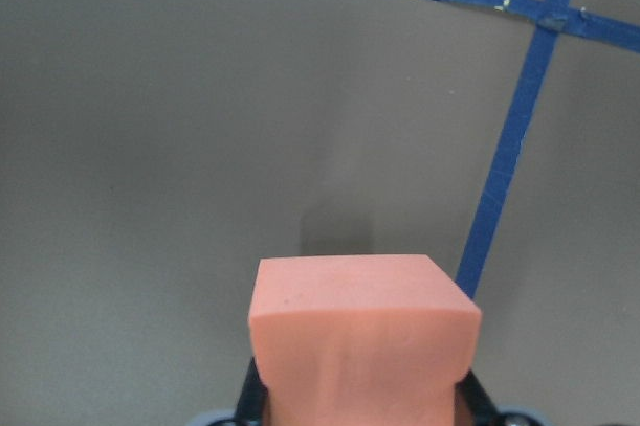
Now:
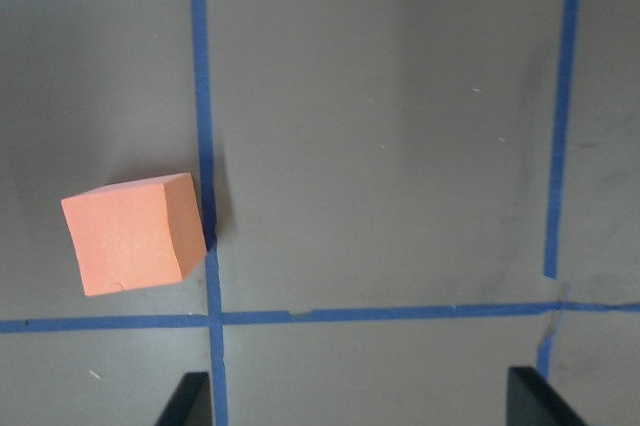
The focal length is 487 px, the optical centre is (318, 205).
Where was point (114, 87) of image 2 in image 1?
[356, 152]
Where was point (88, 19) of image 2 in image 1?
[355, 38]
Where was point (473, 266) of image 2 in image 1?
out of view
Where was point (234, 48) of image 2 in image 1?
[565, 147]
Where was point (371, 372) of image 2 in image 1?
out of view
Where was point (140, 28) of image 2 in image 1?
[431, 76]
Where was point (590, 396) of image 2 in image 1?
out of view
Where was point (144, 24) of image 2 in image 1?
[438, 71]
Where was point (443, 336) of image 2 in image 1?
out of view
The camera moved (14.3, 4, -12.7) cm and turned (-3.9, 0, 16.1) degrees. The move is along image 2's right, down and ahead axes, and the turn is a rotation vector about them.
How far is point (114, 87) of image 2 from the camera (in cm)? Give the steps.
In image 1: (356, 152)
Lens distortion: small
Without the rotation = (356, 152) rotated by (3.9, 0, -16.1) degrees = (335, 110)
Disparity in x = 335 - 114 = 221 px
Pixels from centre = 335 - 318 = 17 px
Depth = (focal length * move right - pixels from centre * move ahead) / disparity = (487 * 14.3 - 17 * (-12.7)) / 221 = (6964.1 - (-215.9)) / 221 = 7180 / 221 = 32.5 cm
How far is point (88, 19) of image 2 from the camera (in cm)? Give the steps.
In image 1: (355, 38)
Lens distortion: small
Without the rotation = (355, 38) rotated by (3.9, 0, -16.1) degrees = (302, -3)
Disparity in x = 302 - 88 = 214 px
Pixels from centre = 302 - 318 = -16 px
Depth = (focal length * move right - pixels from centre * move ahead) / disparity = (487 * 14.3 - (-16) * (-12.7)) / 214 = (6964.1 - 203.2) / 214 = 6760.9 / 214 = 31.6 cm
